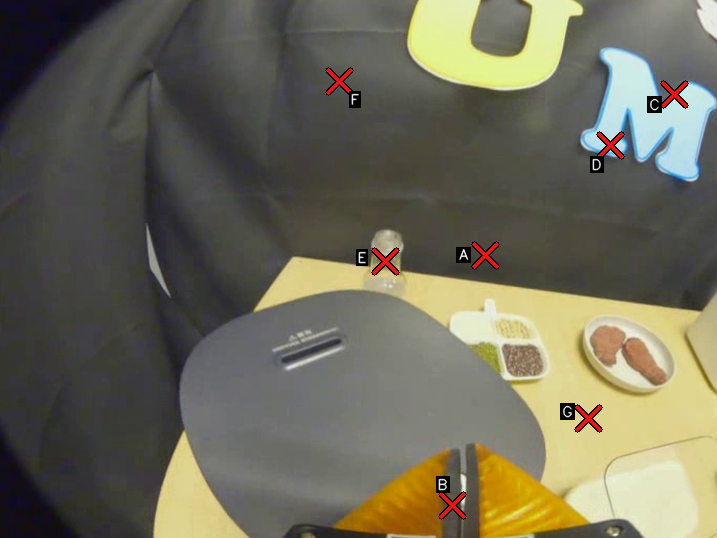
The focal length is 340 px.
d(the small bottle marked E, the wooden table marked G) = 43.4 centimeters.
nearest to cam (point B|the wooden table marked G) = Point B.
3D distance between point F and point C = 77.1 centimeters.
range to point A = 75.2 centimeters.
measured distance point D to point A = 42.5 centimeters.
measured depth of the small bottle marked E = 49.9 centimeters.
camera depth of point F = 58.6 centimeters.
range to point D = 53.9 centimeters.
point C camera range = 40.9 centimeters.
